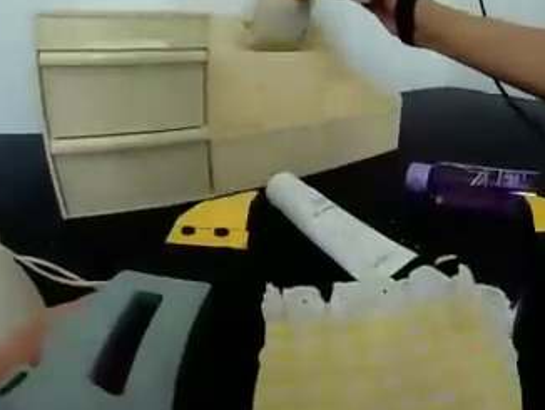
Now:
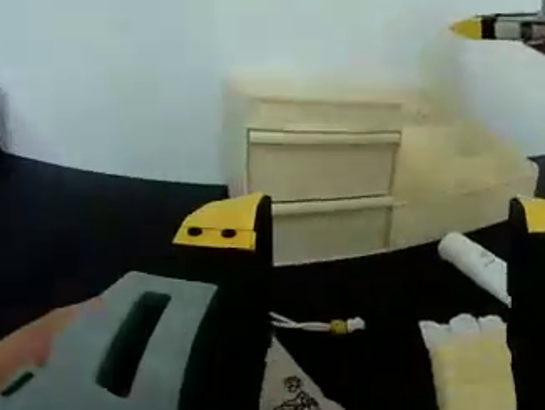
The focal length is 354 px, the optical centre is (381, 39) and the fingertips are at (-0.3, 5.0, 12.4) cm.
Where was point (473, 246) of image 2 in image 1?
[307, 191]
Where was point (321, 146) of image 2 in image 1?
[119, 67]
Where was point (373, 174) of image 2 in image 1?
[183, 102]
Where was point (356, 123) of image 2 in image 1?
[160, 38]
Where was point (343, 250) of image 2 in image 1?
[152, 197]
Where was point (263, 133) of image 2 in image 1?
[53, 53]
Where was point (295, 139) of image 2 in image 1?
[84, 60]
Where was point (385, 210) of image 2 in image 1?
[201, 146]
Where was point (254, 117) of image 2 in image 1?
[44, 37]
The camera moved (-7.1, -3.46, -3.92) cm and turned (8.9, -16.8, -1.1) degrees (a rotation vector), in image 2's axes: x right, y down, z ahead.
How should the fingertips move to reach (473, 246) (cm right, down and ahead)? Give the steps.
Match in image 1: (307, 191)
Lens distortion: too large to triangulate
Depth by eye ~ 25.9 cm
Right of the camera ~ 7.9 cm
Down from the camera ~ 17.8 cm
From the fingertips = (right, down, depth) - fingertips = (7.9, 17.8, 25.9) - (-0.3, 5.0, 12.4) = (8.2, 12.8, 13.5) cm
Between the fingers? no
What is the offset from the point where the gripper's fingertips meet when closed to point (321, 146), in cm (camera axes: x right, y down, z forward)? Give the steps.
Match in image 1: (119, 67)
Lens distortion: too large to triangulate
Depth by eye ~ 26.6 cm
Right of the camera ~ -4.7 cm
Down from the camera ~ 8.4 cm
From the fingertips = (right, down, depth) - fingertips = (-4.7, 8.4, 26.6) - (-0.3, 5.0, 12.4) = (-4.4, 3.4, 14.2) cm
Between the fingers? no
